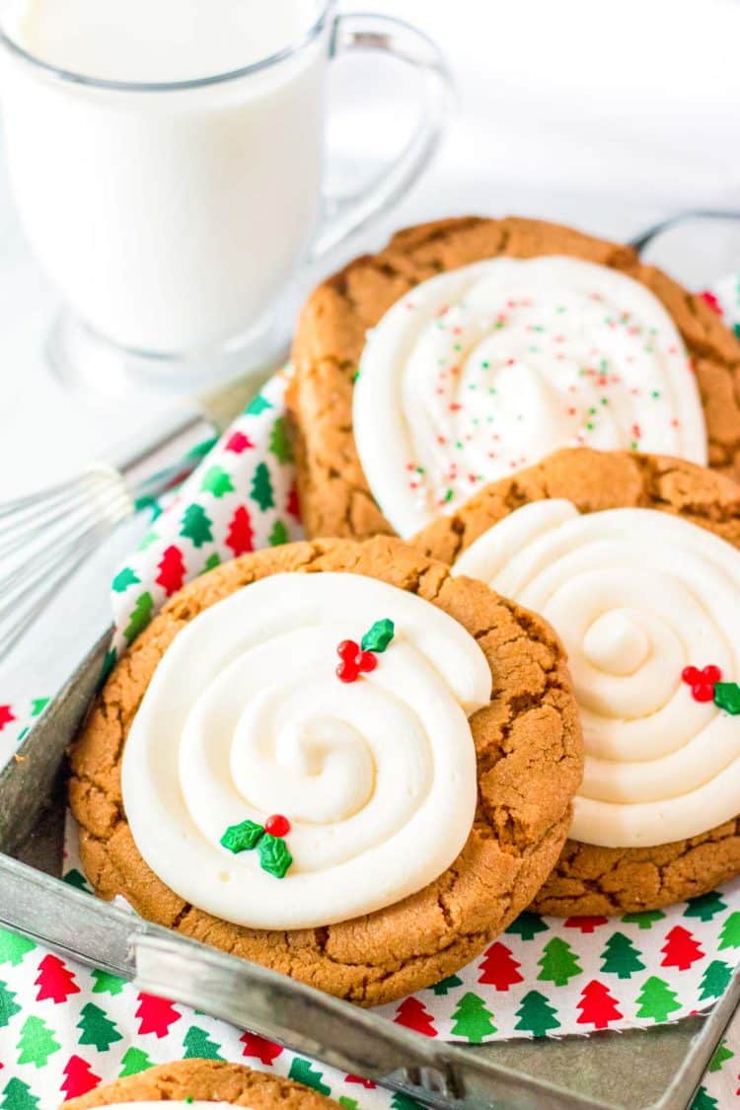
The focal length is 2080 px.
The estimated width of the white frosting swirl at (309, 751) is 7 centimeters.
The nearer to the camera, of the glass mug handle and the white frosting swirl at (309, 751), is the white frosting swirl.
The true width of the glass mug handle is 4 centimeters.
